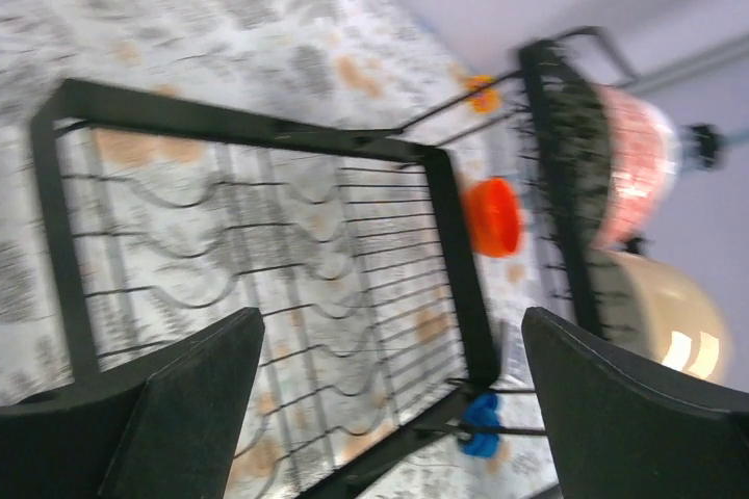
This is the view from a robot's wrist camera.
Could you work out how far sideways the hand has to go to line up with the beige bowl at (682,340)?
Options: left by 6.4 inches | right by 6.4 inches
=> right by 6.4 inches
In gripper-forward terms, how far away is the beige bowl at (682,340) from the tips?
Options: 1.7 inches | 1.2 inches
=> 1.7 inches
